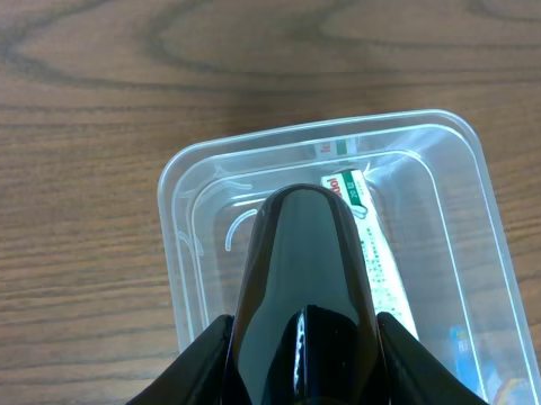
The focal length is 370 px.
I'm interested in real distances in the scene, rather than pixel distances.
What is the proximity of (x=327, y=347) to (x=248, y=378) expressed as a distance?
16 mm

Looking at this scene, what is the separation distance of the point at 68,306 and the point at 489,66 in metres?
0.329

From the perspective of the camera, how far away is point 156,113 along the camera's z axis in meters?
0.242

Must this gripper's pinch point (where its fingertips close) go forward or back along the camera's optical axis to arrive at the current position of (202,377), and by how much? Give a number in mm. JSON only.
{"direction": "back", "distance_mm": 30}

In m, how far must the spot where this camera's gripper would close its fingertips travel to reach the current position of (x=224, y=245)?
0.142

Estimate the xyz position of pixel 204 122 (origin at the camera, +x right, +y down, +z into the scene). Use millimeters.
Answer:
(-43, -53, 243)

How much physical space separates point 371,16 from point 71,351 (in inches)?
11.63

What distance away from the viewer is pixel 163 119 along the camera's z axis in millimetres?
242

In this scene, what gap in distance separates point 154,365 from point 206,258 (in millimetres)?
69

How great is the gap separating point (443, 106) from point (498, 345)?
17.0 centimetres

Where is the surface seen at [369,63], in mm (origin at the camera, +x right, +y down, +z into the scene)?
(70, -99, 256)

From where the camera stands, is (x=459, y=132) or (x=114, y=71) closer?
(x=459, y=132)

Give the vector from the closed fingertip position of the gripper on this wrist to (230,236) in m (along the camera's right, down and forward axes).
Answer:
(-0.031, -0.012, 0.139)

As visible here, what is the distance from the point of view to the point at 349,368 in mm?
67

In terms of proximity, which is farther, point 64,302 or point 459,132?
point 64,302

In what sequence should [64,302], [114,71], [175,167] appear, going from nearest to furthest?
1. [175,167]
2. [64,302]
3. [114,71]

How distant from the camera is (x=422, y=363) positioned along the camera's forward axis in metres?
0.064

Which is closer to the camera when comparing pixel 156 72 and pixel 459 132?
pixel 459 132

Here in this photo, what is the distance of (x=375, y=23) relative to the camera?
0.854 feet

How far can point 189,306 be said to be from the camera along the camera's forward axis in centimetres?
22.1

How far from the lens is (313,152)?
0.159m

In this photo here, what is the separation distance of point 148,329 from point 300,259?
17.4 cm

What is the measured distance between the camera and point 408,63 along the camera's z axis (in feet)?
0.845

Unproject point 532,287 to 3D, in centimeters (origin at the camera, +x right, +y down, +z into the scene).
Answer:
(18.3, 5.9, 24.0)

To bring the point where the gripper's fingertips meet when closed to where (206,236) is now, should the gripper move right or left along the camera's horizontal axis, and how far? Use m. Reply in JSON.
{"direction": "left", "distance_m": 0.046}

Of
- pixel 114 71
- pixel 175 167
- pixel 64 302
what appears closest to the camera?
pixel 175 167

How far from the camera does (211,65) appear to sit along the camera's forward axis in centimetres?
24.9
